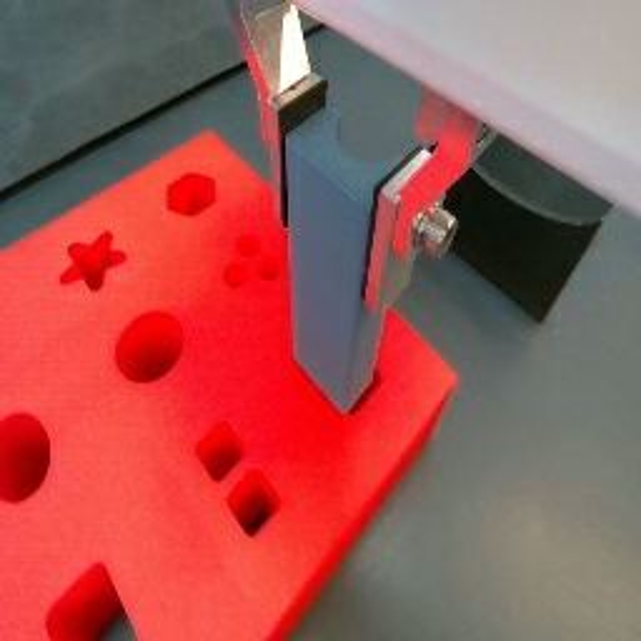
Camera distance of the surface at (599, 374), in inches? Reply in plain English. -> Depth: 10.5 inches.
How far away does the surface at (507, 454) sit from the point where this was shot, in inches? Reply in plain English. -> The depth is 9.4 inches.
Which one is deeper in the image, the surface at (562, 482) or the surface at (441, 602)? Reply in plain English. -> The more distant is the surface at (562, 482).
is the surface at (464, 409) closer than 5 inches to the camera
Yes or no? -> No.
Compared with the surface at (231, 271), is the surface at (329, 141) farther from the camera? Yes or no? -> No.
